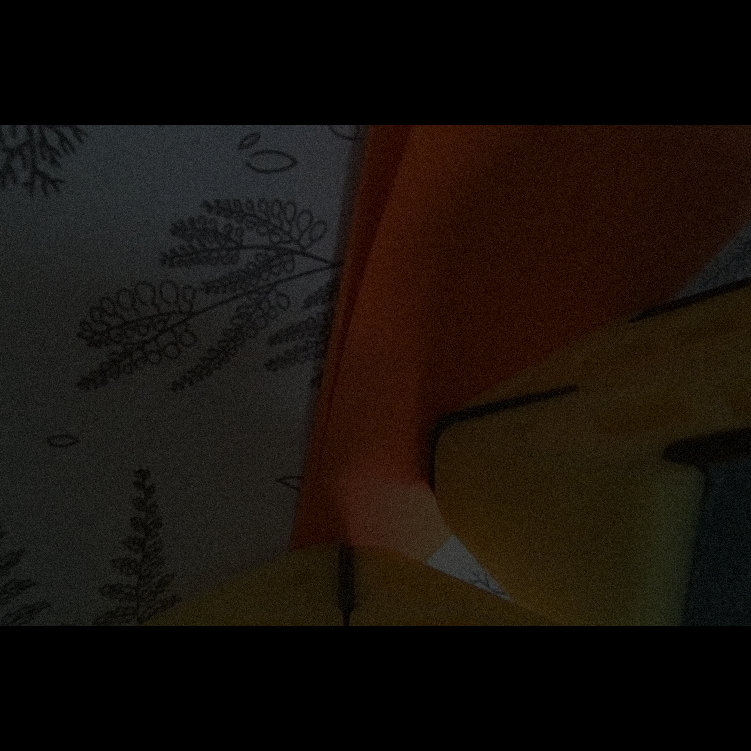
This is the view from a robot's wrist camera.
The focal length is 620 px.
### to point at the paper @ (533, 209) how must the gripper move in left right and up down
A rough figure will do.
In the wrist camera view, aligning the jaws with the paper @ (533, 209) takes a move of 3 cm right and 5 cm up.

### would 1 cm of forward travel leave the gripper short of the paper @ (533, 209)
Yep

